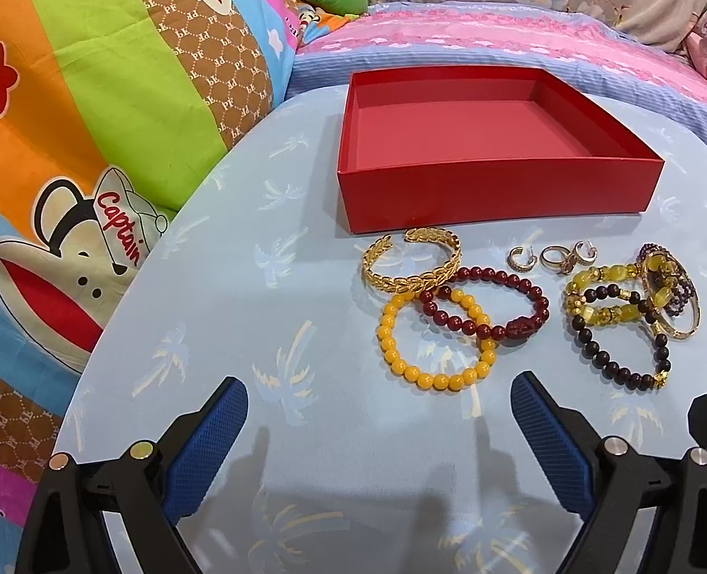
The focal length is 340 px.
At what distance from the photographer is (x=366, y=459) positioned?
139 mm

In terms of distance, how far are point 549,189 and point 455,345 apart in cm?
12.3

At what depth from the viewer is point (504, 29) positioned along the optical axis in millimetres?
590

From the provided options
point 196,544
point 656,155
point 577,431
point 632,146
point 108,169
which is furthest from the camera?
point 108,169

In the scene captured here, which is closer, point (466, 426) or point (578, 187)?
point (466, 426)

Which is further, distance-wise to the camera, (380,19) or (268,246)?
(380,19)

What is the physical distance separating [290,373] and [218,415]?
8.0cm

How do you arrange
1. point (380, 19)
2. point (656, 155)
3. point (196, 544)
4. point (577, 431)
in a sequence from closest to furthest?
point (577, 431) → point (196, 544) → point (656, 155) → point (380, 19)

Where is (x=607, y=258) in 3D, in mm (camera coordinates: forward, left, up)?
(182, -169, 19)

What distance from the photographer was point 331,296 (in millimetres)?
202

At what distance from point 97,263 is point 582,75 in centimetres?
69.0

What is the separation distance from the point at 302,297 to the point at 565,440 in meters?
0.163

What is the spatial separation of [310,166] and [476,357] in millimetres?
228

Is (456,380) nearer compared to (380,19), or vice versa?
(456,380)

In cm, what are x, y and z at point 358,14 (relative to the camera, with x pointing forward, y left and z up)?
(78.5, 0.0, 81.5)

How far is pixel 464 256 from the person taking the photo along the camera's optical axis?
0.204 m

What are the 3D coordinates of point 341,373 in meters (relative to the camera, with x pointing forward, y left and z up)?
(0.169, 0.006, -0.043)

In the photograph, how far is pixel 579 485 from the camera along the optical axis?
5.9 cm

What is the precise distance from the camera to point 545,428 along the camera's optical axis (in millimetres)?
82

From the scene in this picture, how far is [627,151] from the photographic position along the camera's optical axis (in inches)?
7.90

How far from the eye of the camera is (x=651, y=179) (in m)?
0.171

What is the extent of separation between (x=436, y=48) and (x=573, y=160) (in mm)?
421

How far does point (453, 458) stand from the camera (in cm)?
13.3
